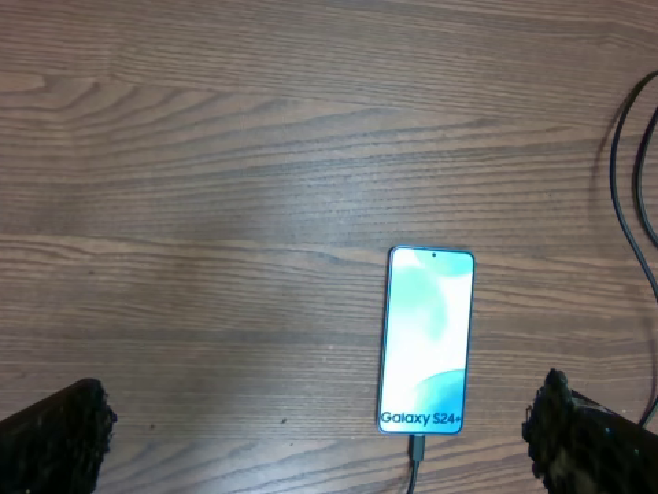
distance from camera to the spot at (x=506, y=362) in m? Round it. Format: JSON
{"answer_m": 0.40}
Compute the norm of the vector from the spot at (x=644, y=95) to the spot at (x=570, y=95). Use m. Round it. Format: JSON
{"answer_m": 0.08}
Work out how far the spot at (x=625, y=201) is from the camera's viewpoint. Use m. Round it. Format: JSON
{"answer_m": 0.42}
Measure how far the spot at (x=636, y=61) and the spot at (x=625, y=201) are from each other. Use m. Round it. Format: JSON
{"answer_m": 0.13}
